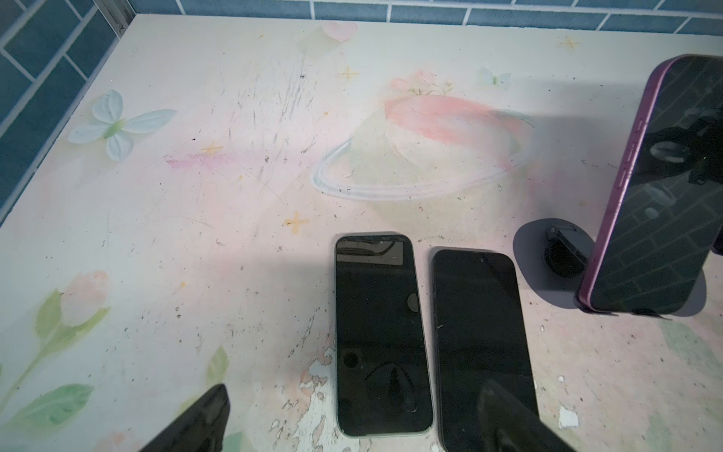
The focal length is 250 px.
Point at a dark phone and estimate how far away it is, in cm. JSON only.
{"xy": [382, 374], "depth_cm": 19.7}
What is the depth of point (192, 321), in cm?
21.8
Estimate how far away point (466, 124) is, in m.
0.309
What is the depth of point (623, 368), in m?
0.204
